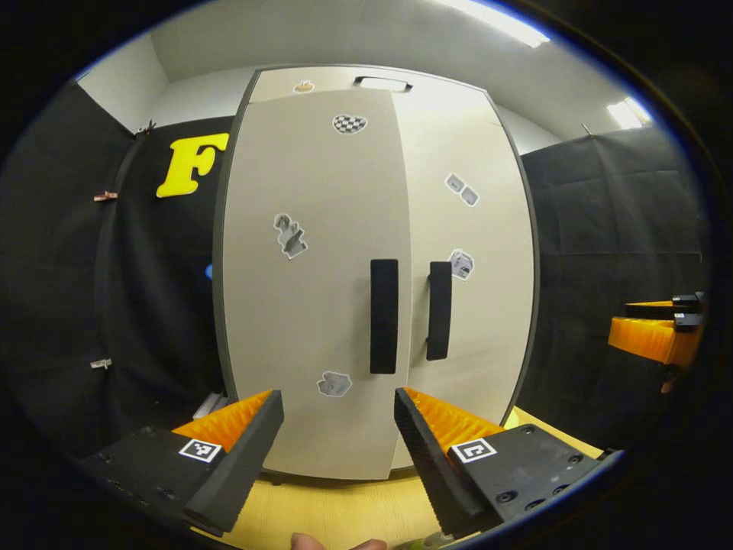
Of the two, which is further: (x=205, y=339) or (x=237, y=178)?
(x=205, y=339)

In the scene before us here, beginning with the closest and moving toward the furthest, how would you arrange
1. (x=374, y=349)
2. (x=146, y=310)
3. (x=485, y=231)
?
(x=374, y=349), (x=485, y=231), (x=146, y=310)

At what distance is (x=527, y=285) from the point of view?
13.41 inches

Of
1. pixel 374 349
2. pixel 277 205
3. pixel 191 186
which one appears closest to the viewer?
pixel 374 349

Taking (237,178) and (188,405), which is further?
(188,405)

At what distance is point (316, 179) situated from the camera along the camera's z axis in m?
0.280

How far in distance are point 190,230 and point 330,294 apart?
749mm

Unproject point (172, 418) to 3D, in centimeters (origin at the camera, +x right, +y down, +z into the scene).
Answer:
(-78.6, 69.3, 60.1)

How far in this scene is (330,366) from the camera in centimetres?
27.3

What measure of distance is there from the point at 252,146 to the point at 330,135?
0.124 metres

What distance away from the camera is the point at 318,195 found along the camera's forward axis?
280 mm

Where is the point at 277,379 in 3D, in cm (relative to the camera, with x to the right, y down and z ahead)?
(-11.4, 15.7, 28.0)

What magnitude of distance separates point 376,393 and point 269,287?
0.654 feet

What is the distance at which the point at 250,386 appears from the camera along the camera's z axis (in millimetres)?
285

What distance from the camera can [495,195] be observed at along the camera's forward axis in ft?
1.094

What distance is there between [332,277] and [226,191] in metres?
0.217

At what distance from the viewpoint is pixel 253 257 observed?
0.940 ft

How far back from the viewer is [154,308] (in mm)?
625

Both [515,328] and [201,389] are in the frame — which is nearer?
[515,328]

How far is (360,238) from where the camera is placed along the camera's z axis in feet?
0.894

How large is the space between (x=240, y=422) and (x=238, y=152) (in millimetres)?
386

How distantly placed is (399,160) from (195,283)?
79.3 centimetres

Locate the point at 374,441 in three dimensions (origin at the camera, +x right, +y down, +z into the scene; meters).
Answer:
(0.020, 0.262, 0.267)
